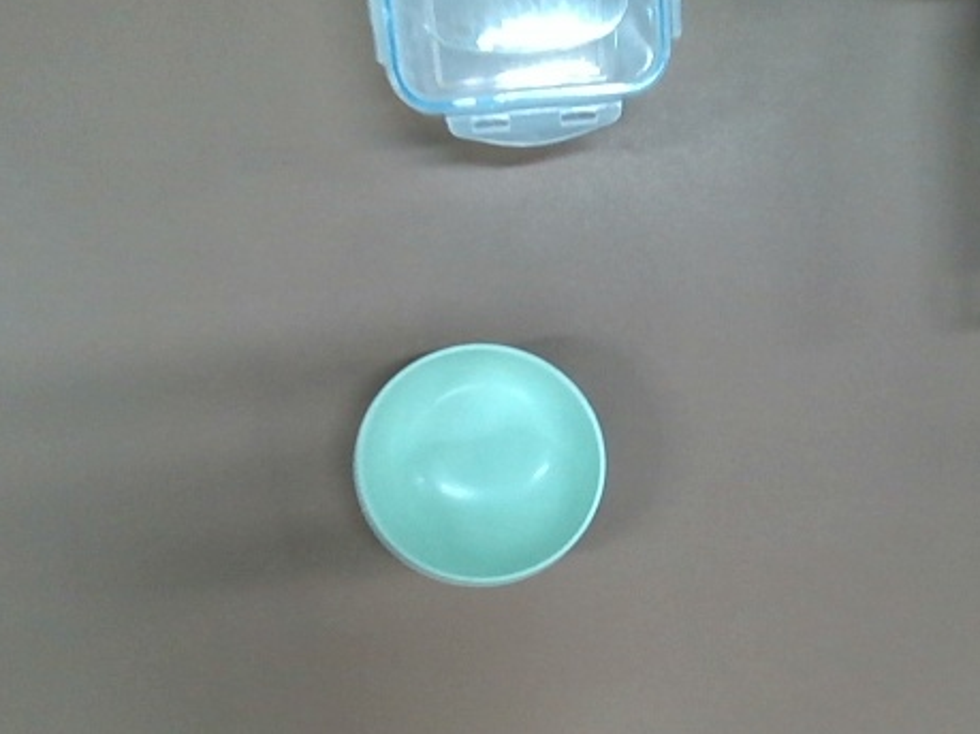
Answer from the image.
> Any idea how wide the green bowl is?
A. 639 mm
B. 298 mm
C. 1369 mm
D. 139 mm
D.
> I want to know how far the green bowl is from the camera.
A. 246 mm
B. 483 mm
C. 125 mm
B.
